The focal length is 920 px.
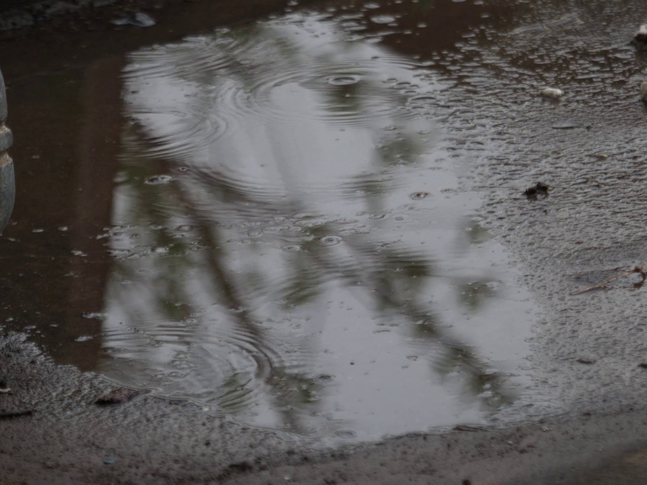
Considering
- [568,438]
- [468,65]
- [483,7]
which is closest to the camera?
[568,438]

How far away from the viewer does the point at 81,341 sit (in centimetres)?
271

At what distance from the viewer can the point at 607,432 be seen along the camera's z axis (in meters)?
2.25

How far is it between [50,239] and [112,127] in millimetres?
1047

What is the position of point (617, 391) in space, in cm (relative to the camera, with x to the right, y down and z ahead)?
(75, 38, 239)

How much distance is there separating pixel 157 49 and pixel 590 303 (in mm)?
3238

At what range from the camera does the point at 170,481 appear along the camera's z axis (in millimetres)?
2129

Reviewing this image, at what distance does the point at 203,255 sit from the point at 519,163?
136 cm

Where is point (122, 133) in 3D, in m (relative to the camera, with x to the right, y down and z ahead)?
(-0.90, -0.49, 4.09)

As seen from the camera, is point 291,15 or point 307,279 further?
point 291,15

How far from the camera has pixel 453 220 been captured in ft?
10.9

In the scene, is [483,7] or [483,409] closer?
[483,409]

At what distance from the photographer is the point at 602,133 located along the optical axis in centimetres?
393

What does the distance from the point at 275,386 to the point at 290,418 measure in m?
0.15

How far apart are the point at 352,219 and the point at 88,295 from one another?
996 mm

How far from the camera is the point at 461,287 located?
292 cm

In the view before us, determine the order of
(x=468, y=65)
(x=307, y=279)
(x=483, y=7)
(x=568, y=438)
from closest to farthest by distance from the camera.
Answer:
(x=568, y=438) < (x=307, y=279) < (x=468, y=65) < (x=483, y=7)

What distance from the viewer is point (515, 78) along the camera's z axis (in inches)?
179

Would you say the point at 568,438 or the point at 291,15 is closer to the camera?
the point at 568,438

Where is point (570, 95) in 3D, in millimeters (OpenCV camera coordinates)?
(1143, -679, 4312)

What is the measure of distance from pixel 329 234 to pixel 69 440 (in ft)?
4.24

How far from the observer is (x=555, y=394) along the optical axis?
240 cm

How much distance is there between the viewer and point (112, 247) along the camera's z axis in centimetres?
320
